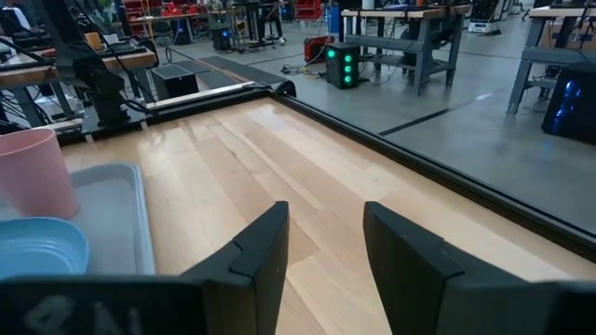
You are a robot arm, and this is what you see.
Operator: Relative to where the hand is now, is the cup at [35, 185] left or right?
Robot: left
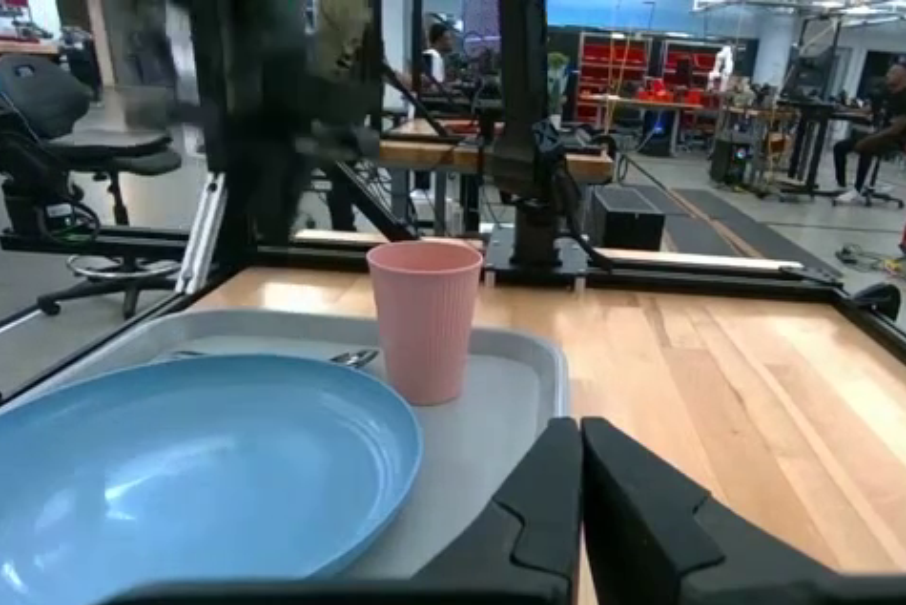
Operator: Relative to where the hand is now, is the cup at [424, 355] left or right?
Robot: left
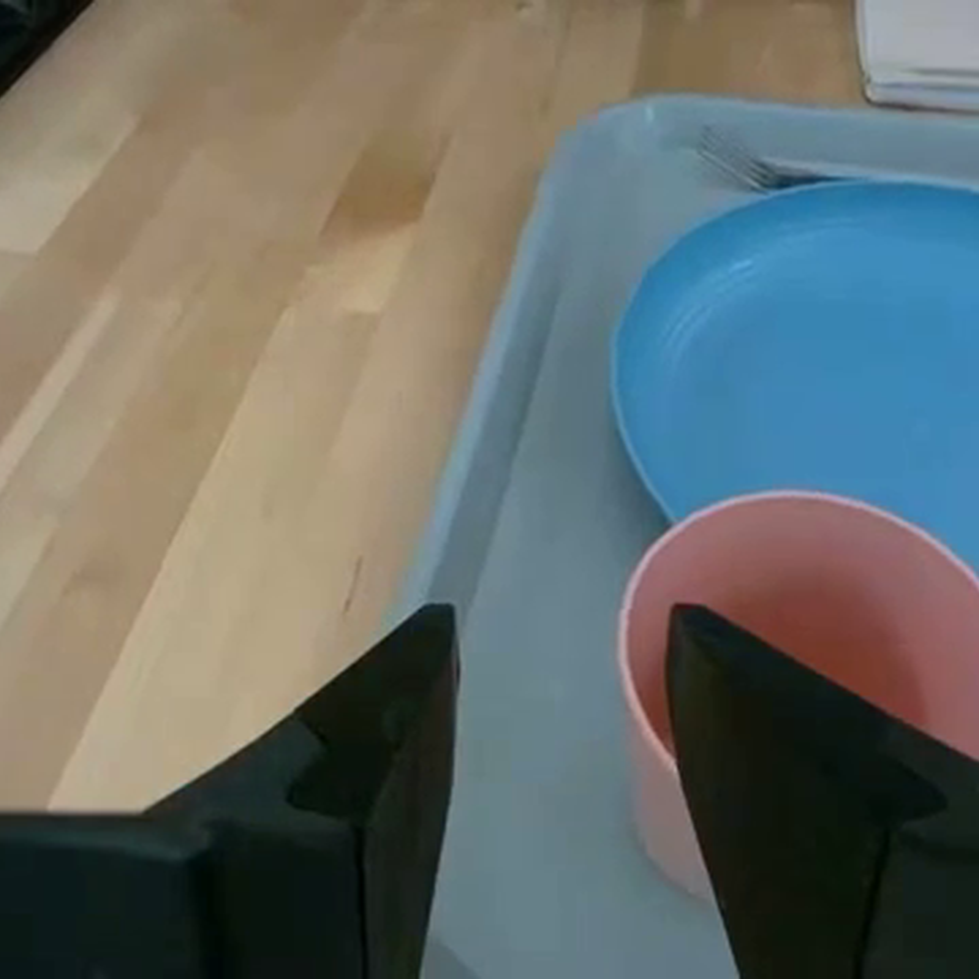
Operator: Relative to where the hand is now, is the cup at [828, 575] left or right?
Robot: right
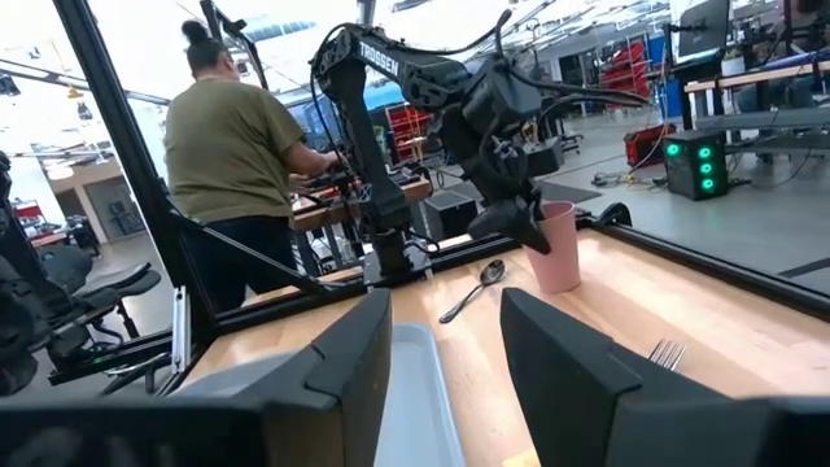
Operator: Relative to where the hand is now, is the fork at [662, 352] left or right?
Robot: right
